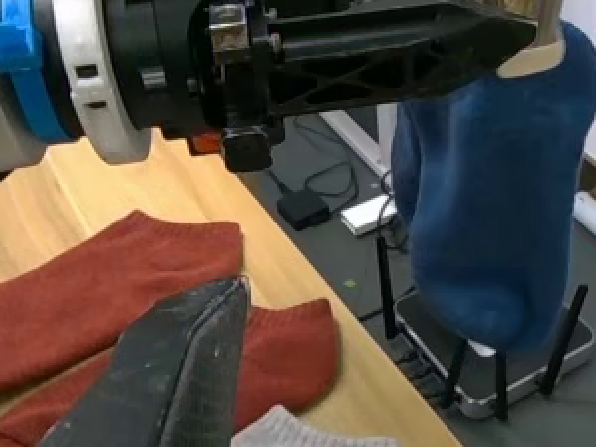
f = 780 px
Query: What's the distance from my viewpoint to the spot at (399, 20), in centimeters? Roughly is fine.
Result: The spot at (399, 20) appears at a camera distance of 20 cm.
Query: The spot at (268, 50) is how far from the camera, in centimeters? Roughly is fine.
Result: The depth of the spot at (268, 50) is 20 cm.
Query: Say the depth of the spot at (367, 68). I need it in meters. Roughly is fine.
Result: From the viewpoint of this photo, the spot at (367, 68) is 0.20 m away.
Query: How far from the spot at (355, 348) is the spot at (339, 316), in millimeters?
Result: The distance of the spot at (339, 316) from the spot at (355, 348) is about 24 mm.
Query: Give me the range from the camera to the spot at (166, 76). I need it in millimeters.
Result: Seen from the camera, the spot at (166, 76) lies at a depth of 206 mm.
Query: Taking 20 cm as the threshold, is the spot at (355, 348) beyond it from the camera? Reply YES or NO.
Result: YES
